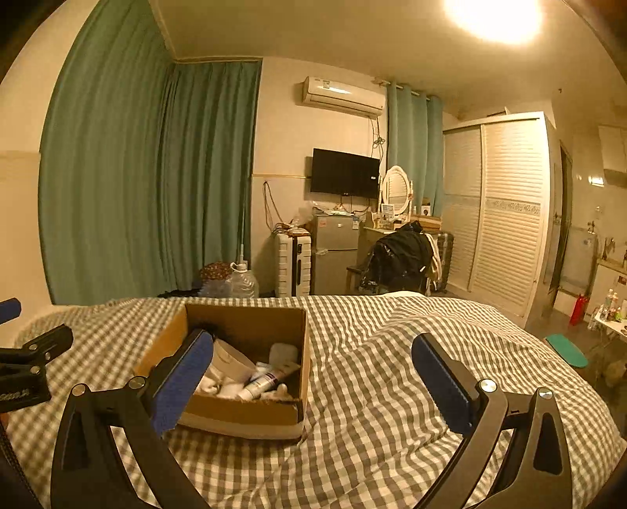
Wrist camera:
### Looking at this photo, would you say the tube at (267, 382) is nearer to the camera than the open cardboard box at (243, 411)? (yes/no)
no

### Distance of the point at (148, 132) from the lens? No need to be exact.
roughly 5 ft

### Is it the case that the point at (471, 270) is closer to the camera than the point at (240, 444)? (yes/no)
no

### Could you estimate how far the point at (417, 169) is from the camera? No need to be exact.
roughly 8 ft

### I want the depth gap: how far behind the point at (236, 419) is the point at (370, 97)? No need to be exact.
roughly 6 ft

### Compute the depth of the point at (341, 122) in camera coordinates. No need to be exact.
roughly 7 ft

